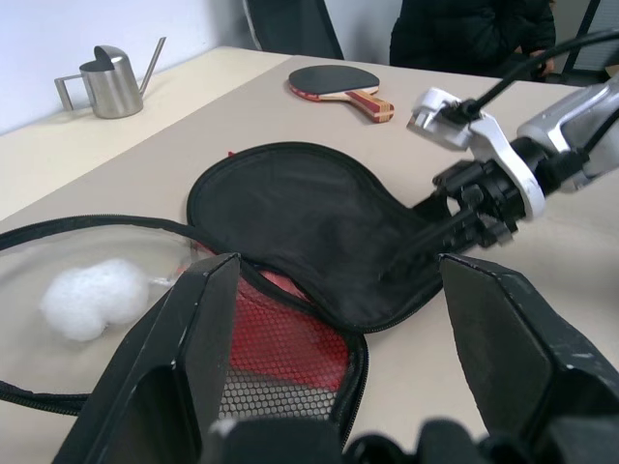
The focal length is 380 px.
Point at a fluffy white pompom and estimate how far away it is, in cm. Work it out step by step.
Position in the image: (89, 299)
Edge pixels: (82, 268), (107, 324)
Size in the image = √((107 - 82)² + (324 - 268)²) = 61 px
True size ≈ 4.1 cm
Depth = focal length × true size / size in the image = 380 × 4.1 / 61 = 25.5 cm
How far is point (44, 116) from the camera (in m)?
0.57
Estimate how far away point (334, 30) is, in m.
1.05
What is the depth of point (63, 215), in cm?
36.6
